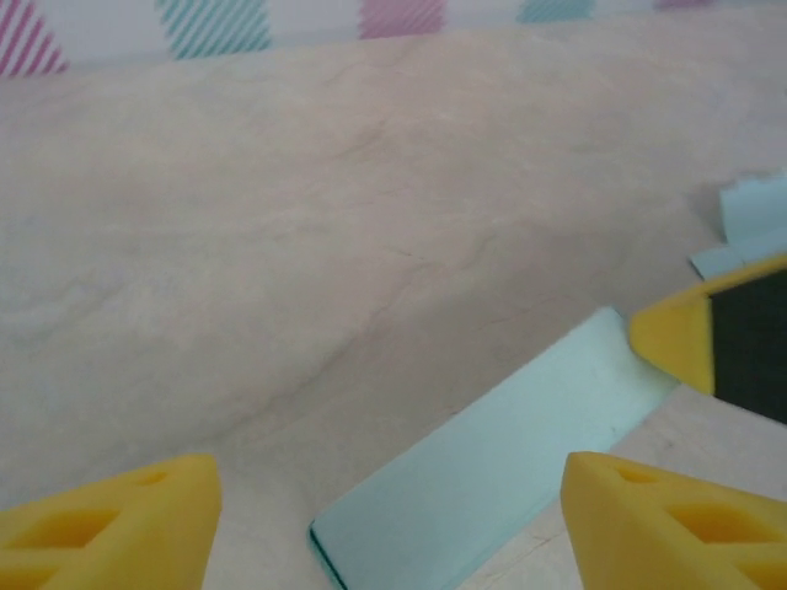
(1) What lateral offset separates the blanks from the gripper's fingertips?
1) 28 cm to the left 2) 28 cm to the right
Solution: 2) 28 cm to the right
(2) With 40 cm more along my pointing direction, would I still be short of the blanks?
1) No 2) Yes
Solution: 1) No
